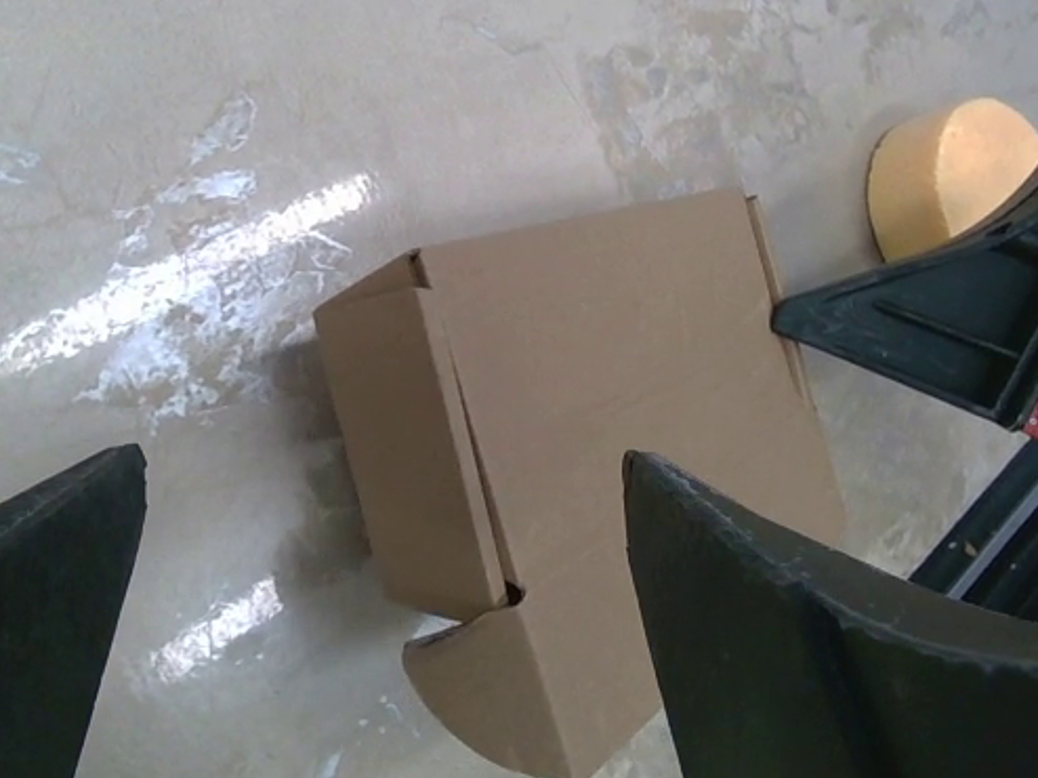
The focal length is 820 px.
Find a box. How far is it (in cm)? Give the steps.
Position in the image: (499, 366)
Edges: (521, 229), (657, 704)
Size in the image = √((657 − 521)² + (704 − 229)²) = 494 px
Physical size ≈ 13.9 cm
Depth = focal length × physical size ÷ size in the image = 820 × 13.9 ÷ 494 = 23.1 cm
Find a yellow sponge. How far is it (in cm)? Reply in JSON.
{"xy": [946, 167], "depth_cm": 39.1}
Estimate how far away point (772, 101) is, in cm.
40.2
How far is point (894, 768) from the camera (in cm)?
6.4
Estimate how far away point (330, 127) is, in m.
0.300
